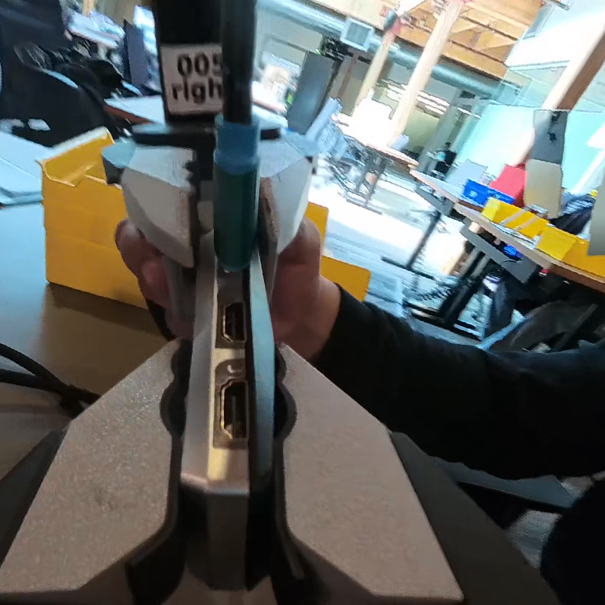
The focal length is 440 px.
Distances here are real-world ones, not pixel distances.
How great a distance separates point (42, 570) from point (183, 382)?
0.062 m

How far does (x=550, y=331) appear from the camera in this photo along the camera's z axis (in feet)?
7.820

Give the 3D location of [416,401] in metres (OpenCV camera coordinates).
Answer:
(0.088, 0.082, 0.359)

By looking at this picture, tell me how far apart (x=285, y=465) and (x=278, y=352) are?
4.5 centimetres

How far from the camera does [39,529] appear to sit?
6.0 centimetres

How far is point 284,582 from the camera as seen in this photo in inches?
2.69

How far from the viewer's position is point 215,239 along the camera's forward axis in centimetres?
12.2

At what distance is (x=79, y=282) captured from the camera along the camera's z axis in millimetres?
374

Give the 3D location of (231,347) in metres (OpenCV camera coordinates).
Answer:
(-0.018, 0.011, 0.105)

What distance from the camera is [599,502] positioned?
37.9 cm

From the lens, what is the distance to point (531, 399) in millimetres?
399

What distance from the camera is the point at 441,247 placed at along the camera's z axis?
543.3cm

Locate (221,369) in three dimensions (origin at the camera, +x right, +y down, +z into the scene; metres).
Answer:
(-0.019, 0.016, 0.099)

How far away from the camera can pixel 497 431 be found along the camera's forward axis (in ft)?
1.298
